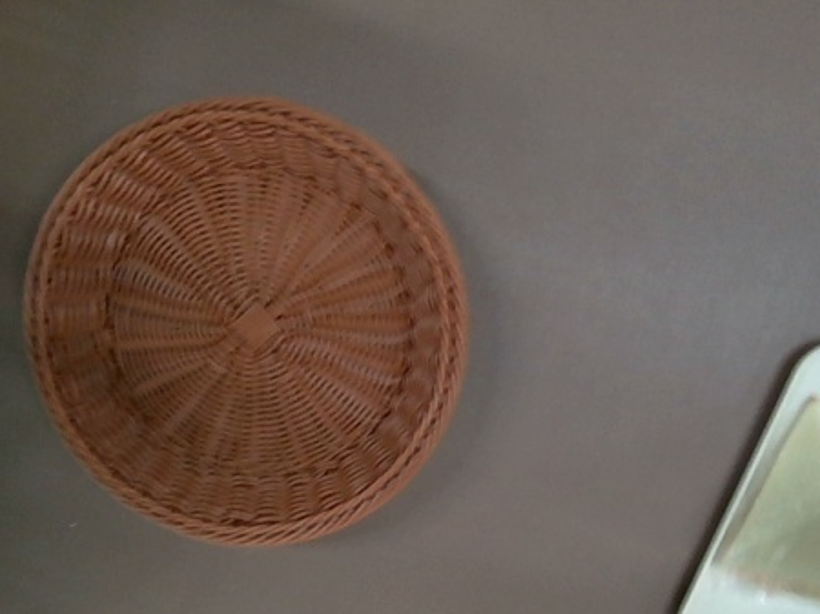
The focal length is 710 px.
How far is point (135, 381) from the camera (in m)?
0.522
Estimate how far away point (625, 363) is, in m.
0.516
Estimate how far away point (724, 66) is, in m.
0.476
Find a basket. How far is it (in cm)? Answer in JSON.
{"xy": [245, 296], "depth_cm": 50.7}
